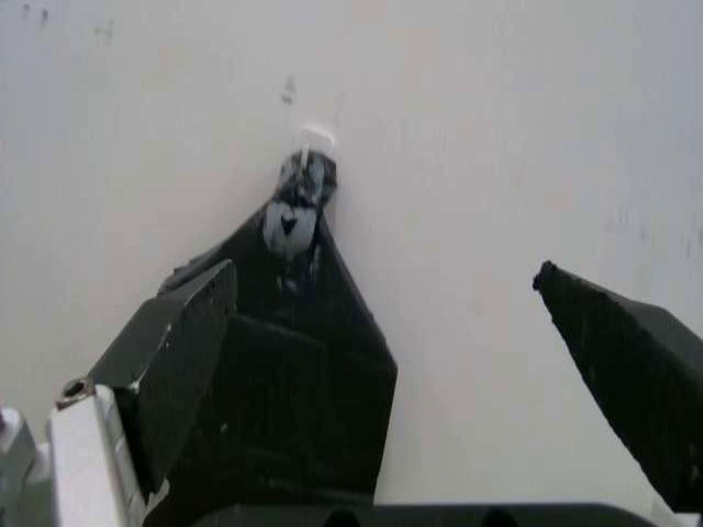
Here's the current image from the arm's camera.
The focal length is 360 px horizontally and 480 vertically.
camera-to-spot at pixel (244, 33) distance (cm): 51.1
the spot at pixel (99, 224) distance from lens (cm): 53.6
which farther the spot at pixel (593, 33) or the spot at pixel (41, 165): spot at pixel (41, 165)
